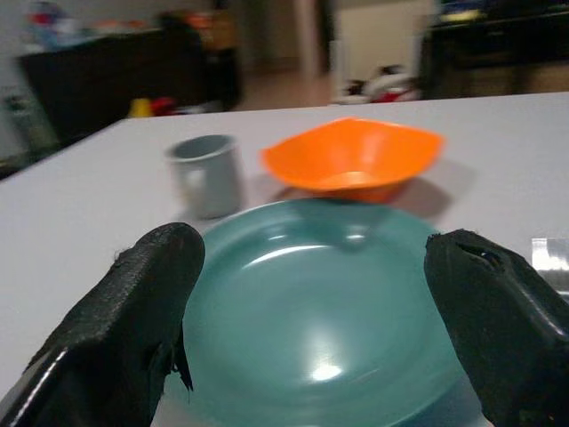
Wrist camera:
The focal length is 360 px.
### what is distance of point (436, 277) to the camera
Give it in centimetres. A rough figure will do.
About 9 centimetres.

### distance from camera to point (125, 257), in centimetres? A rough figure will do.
7 centimetres.

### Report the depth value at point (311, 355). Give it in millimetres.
The depth is 239 millimetres.

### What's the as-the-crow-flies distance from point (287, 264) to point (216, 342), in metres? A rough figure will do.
My estimate is 0.09 metres.

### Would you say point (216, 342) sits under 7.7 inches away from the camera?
Nope

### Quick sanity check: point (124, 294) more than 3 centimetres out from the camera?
Yep

